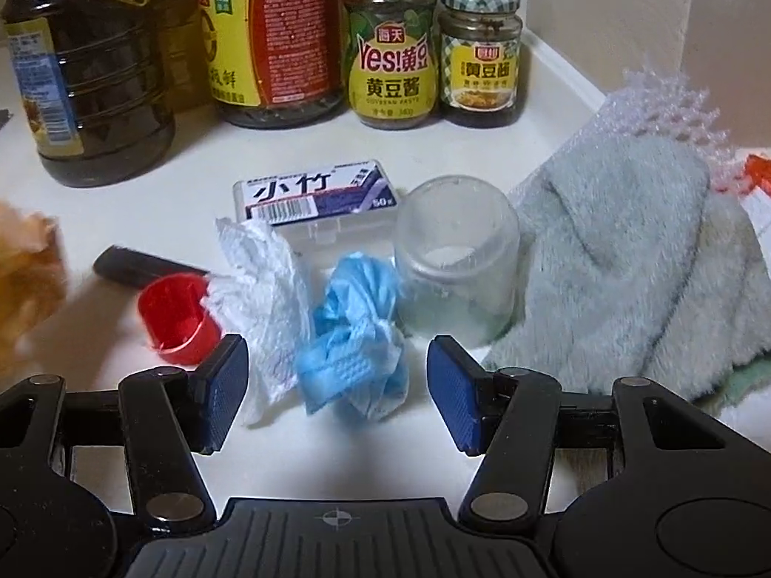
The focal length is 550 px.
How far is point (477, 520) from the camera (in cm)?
5.4
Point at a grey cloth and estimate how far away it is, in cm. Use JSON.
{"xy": [649, 250], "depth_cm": 15.8}
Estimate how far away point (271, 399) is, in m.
0.203
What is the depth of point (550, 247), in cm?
19.7
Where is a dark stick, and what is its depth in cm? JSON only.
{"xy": [137, 264], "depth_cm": 28.1}
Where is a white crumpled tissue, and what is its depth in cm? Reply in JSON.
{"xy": [263, 294], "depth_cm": 21.1}
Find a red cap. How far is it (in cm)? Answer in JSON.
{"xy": [178, 316], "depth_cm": 23.6}
